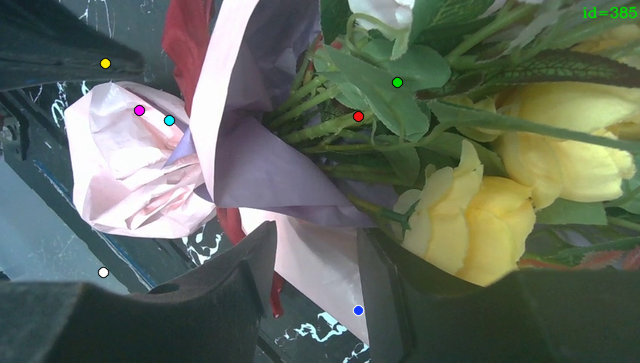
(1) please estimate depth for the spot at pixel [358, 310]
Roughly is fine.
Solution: 15 cm
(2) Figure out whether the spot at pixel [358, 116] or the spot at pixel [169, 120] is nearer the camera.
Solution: the spot at pixel [358, 116]
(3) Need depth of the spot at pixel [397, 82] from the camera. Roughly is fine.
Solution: 10 cm
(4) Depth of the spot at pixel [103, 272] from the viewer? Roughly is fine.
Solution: 43 cm
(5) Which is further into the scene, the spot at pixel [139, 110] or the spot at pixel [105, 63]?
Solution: the spot at pixel [139, 110]
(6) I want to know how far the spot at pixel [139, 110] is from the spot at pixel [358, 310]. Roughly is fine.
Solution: 18 cm
